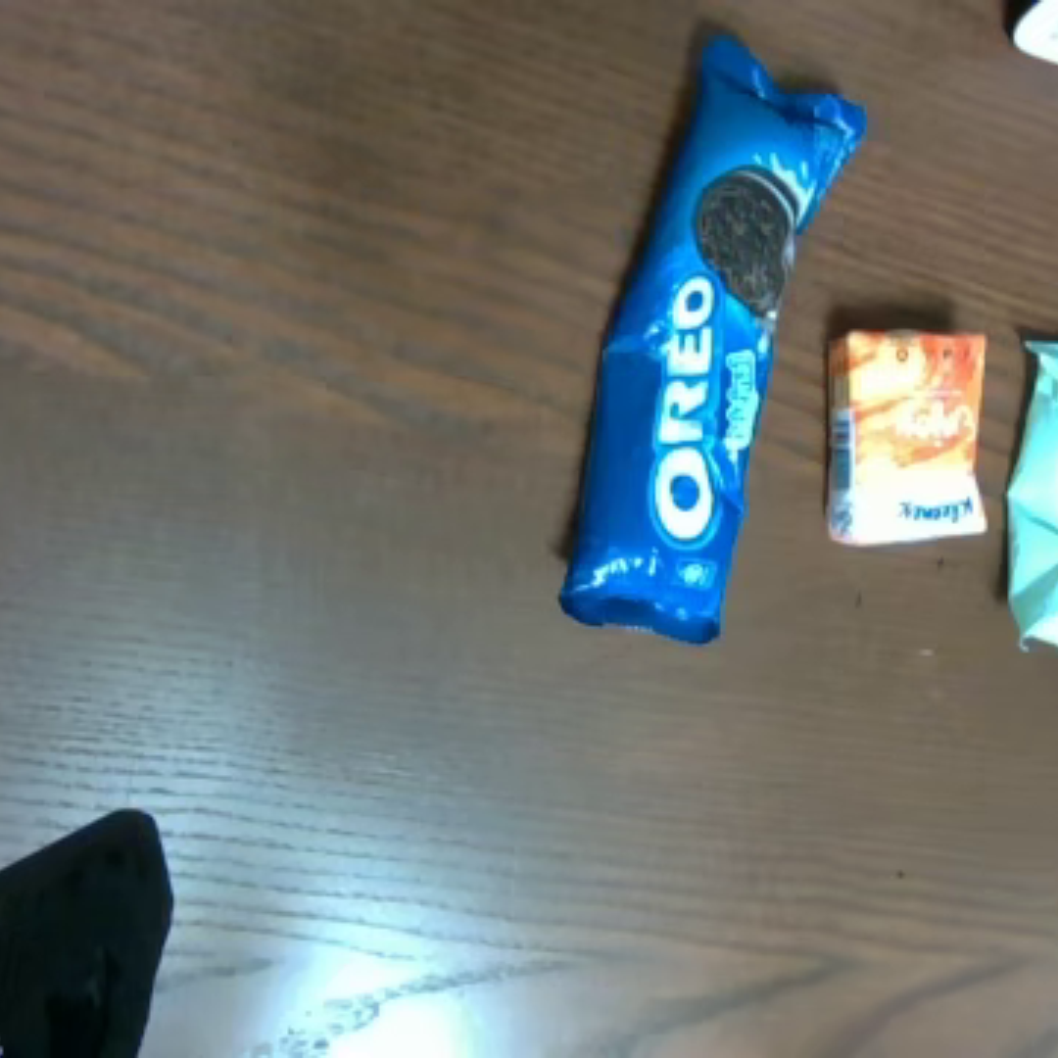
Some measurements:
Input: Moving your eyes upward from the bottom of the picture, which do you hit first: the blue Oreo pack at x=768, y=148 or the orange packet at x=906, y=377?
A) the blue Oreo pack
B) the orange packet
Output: B) the orange packet
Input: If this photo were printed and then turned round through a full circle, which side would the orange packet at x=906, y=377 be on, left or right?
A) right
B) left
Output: A) right
